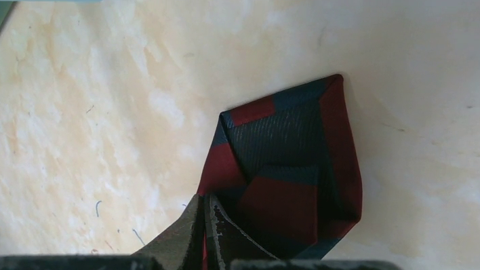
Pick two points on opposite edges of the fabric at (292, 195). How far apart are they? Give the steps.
True span ≈ 6.2 cm
Edge pixels: (213, 198), (361, 194)
Apparent span = √((361 - 213)² + (198 - 194)²) = 148 px
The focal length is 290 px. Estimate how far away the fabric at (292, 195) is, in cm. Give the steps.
Depth = focal length · true span / apparent span = 290 · 6.2 / 148 = 12.1 cm
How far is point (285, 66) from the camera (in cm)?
10.7
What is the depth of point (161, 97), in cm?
15.0
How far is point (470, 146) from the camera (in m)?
0.082
